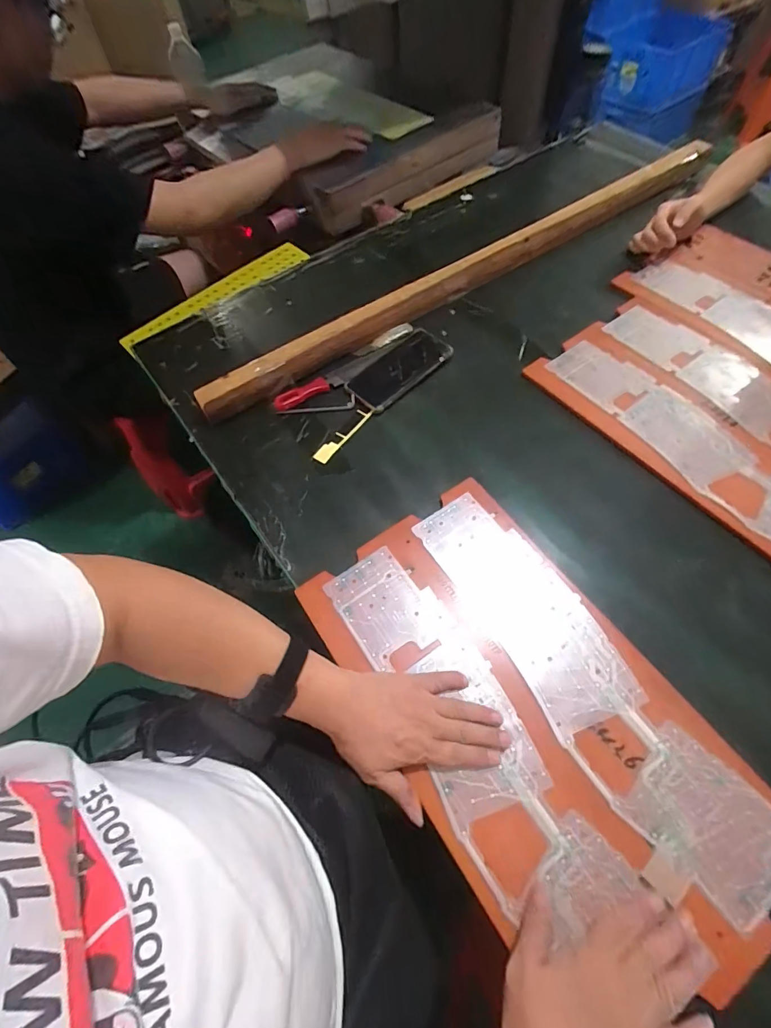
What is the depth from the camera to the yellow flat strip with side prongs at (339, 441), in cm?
62.1
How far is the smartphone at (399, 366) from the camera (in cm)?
66.9
